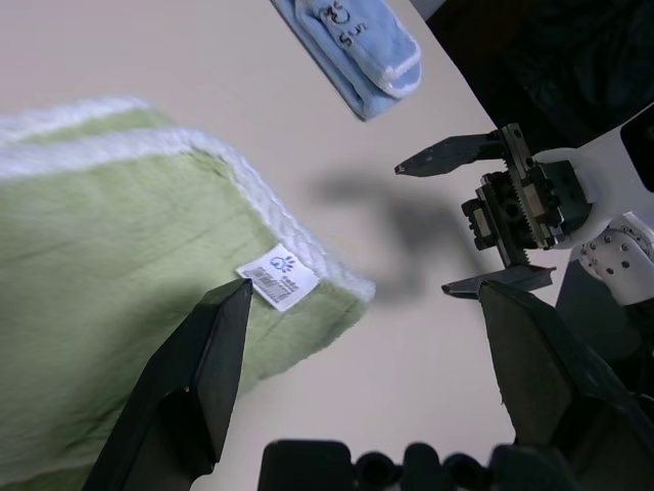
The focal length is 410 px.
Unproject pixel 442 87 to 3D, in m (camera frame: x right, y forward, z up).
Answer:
(0.164, 0.566, 0.233)

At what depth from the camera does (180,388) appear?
0.071 meters

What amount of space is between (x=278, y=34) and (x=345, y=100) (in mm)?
84

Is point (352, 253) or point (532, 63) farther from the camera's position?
point (532, 63)

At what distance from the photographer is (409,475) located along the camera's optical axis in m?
0.058

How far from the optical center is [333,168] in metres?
0.321

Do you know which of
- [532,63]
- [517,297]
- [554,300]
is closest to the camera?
[517,297]

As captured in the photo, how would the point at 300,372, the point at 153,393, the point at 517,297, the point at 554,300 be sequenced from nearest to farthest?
the point at 153,393 < the point at 517,297 < the point at 300,372 < the point at 554,300

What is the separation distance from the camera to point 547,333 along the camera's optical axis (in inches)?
3.46

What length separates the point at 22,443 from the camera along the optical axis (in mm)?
124

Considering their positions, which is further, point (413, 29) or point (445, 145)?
point (413, 29)

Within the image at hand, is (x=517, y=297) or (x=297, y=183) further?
(x=297, y=183)

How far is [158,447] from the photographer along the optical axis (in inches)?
2.65

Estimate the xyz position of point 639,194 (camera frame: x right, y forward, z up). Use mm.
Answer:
(182, 232, 33)

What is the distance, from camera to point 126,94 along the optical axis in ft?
0.735

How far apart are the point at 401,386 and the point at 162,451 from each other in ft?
0.715

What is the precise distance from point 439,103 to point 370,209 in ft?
0.921

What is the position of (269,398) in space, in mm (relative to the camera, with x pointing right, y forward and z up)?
(-29, 204, -74)

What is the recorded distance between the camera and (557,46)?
1002 millimetres

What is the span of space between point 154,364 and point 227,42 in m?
0.295

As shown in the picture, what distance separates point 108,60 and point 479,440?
34.6 centimetres

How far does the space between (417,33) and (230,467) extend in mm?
627

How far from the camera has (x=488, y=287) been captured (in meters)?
0.116
